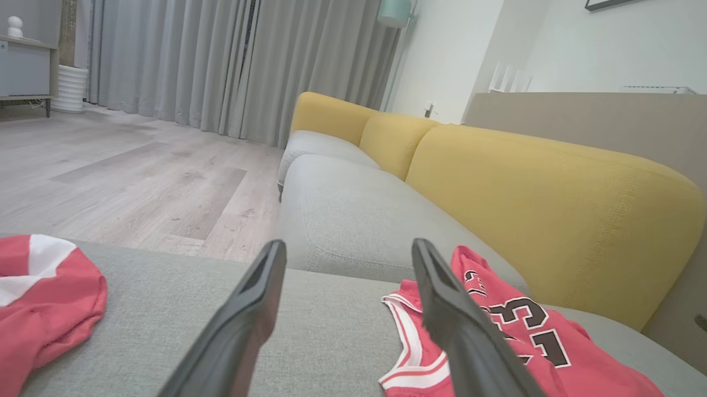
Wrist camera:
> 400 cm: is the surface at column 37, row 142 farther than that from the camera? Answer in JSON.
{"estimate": false}
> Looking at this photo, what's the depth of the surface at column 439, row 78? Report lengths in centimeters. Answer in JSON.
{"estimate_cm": 233.9}
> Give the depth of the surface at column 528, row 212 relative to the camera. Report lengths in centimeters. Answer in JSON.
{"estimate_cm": 85.1}
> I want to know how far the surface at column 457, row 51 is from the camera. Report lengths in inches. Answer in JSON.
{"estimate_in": 84.9}
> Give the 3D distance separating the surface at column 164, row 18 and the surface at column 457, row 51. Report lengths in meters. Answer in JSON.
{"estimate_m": 2.794}
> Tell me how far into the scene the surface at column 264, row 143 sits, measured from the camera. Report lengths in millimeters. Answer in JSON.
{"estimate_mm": 3569}
